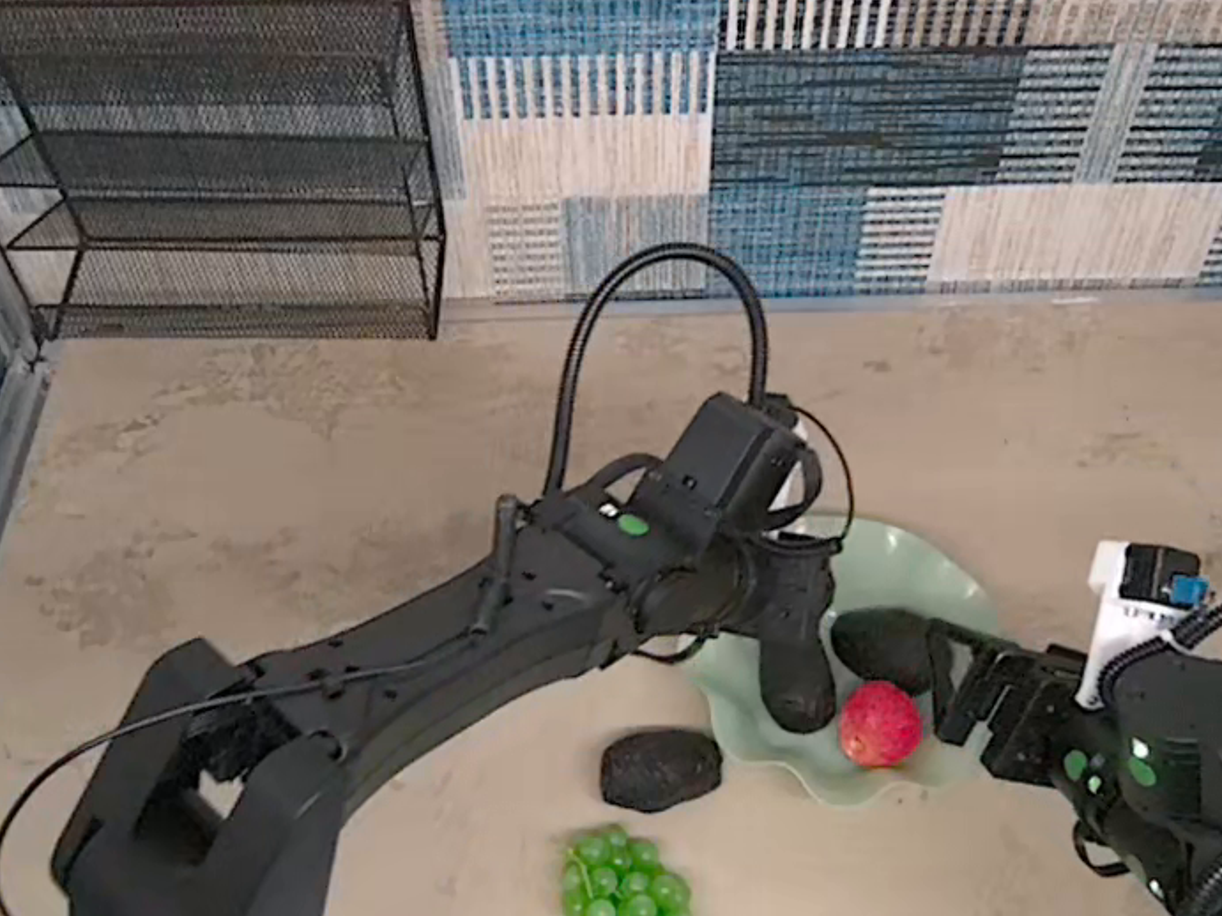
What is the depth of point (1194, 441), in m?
1.142
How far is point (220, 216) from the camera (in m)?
1.190
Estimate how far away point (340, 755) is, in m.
0.503
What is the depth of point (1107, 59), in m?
1.091
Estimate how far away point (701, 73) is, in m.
1.092
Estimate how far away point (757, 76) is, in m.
1.097
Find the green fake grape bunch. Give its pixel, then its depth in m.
(626, 900), 0.839 m
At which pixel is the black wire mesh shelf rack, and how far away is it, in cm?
(165, 137), 112.3 cm
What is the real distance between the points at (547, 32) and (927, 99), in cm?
32.2
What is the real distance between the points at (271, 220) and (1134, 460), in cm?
77.9
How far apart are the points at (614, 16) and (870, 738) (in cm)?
57.8
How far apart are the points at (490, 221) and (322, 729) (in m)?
0.750
